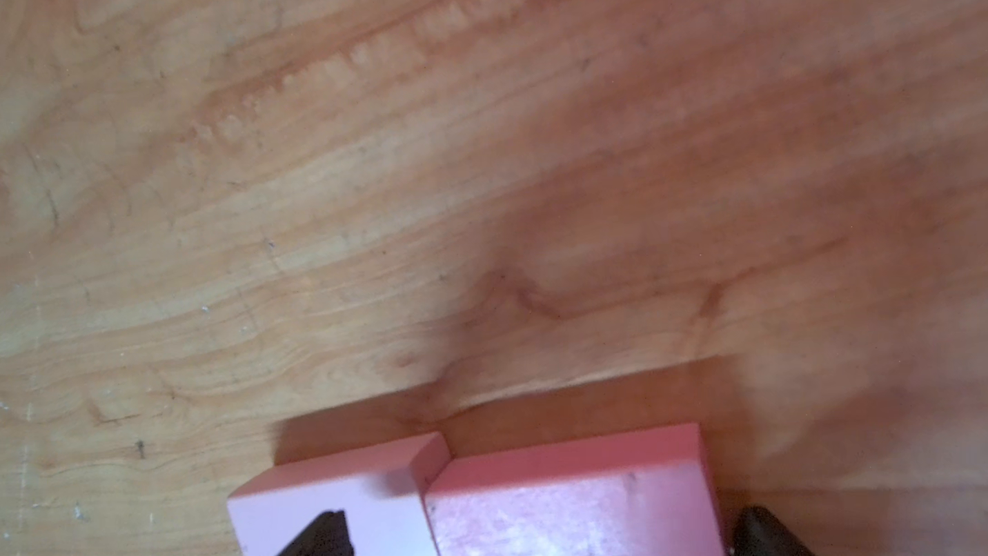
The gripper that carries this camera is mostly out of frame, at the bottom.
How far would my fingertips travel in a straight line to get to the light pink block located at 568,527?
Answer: approximately 0.006 metres
